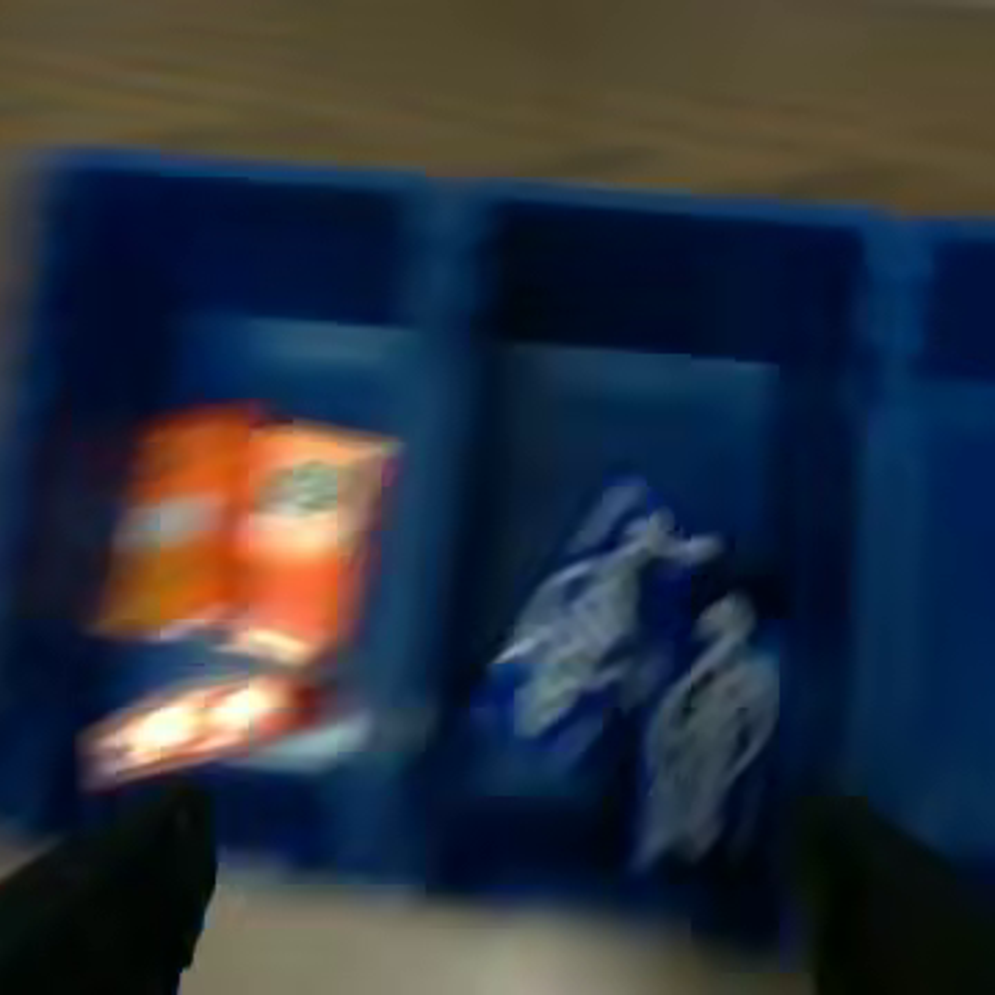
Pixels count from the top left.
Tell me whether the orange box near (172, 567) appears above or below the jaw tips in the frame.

Above

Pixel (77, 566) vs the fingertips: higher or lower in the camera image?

Higher

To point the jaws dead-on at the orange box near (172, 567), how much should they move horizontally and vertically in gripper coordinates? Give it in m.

0.092 meters to the left, then 0.054 meters down

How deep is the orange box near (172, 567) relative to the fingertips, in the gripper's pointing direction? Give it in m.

0.128 meters

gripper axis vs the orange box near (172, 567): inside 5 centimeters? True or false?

False

